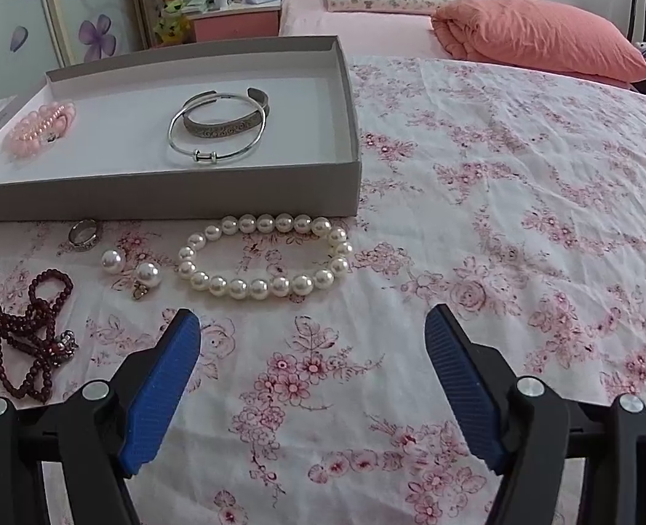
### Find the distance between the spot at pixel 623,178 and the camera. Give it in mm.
222 mm

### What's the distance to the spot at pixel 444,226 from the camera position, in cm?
19.3 cm

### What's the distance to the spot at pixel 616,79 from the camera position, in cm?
86.2 cm

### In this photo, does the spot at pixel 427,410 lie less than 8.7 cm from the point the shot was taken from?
No

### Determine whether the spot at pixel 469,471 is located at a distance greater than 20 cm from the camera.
No

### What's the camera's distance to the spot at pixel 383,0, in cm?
137.0 cm

